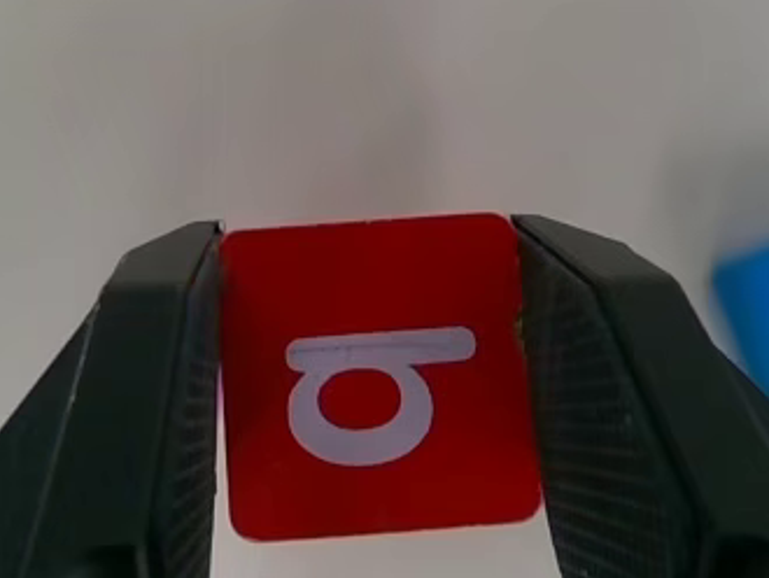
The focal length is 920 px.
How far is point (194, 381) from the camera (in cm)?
7.5
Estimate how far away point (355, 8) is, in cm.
13.3
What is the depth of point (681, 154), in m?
0.128
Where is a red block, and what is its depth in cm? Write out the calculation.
Pixel: (374, 369)
Edge pixels: (364, 225), (387, 529)
Apparent size = sqrt((387 - 364)^2 + (529 - 225)^2) = 305 px
True size: about 3.1 cm
Distance from the camera = focal length * true size / apparent size = 920 * 3.1 / 305 = 9.4 cm
